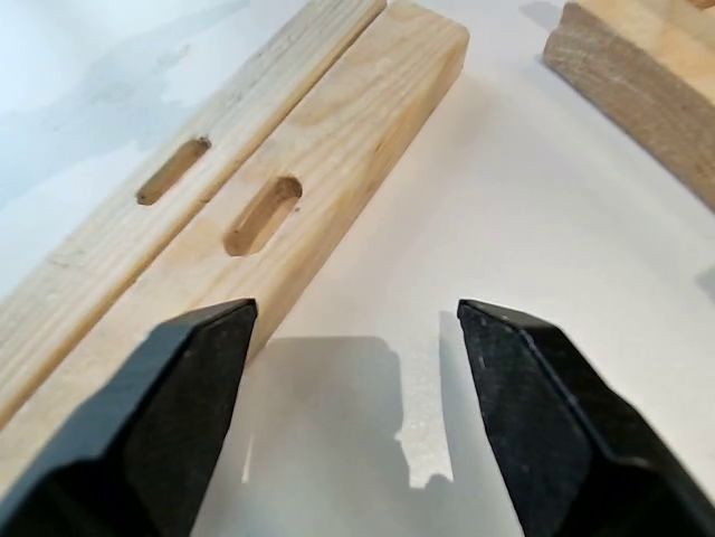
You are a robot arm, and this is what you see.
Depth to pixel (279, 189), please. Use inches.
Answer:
4.4 in
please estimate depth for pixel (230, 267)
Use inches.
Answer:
3.9 in
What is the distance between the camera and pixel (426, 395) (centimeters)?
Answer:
9.7 cm
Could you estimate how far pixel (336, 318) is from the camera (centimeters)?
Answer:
10.9 cm
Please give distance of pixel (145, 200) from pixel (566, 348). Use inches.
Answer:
5.0 in
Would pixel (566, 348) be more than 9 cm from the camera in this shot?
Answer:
no
